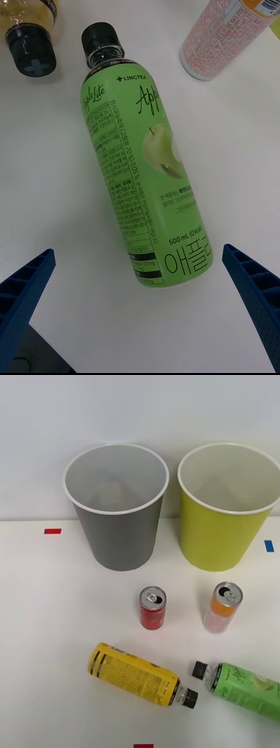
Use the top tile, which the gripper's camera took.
What's the real length of the green-label plastic bottle at column 136, row 180, longest dimension? Round it.
Answer:
20 centimeters.
How far apart, point to point, are the orange-white can at column 225, row 35 and the green-label plastic bottle at column 136, row 180? Round it.
Answer:
15 centimeters.
is the green-label plastic bottle at column 136, row 180 over 2 centimeters wide
Reply YES or NO.
Answer:
YES.
From where the camera stands, is the green-label plastic bottle at column 136, row 180 or the orange-white can at column 225, row 35 closer?
Answer:
The green-label plastic bottle.
